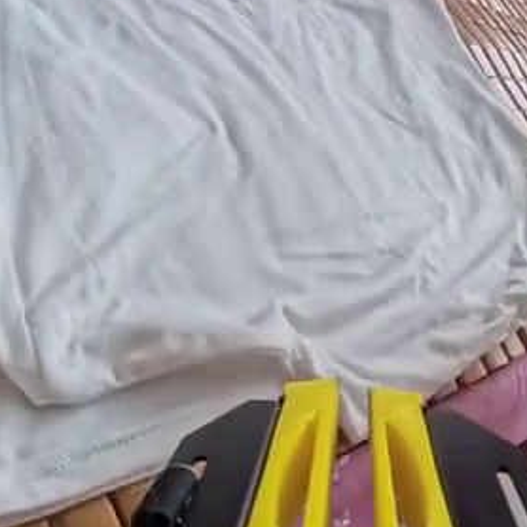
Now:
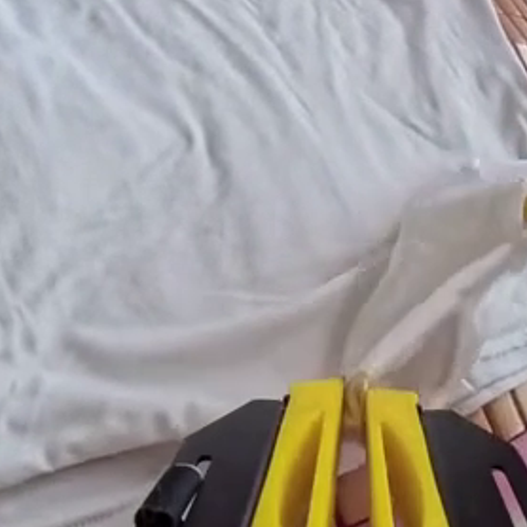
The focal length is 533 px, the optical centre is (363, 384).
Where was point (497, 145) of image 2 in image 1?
[463, 131]
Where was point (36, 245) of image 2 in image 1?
[100, 209]
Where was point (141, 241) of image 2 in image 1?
[184, 207]
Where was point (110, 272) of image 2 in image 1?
[162, 230]
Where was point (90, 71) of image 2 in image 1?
[126, 74]
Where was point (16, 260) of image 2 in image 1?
[85, 220]
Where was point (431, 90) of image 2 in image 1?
[402, 87]
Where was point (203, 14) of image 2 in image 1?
[211, 29]
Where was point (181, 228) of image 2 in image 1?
[215, 197]
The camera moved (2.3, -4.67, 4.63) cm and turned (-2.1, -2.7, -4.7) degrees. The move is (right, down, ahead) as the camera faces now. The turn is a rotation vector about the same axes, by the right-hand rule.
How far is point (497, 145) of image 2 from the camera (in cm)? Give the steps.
Same point in image 1: (463, 131)
Lens distortion: too large to triangulate
Depth ≈ 35.0 cm
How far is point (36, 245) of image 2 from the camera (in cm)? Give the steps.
Same point in image 1: (100, 209)
Lens distortion: too large to triangulate
Depth ≈ 18.6 cm
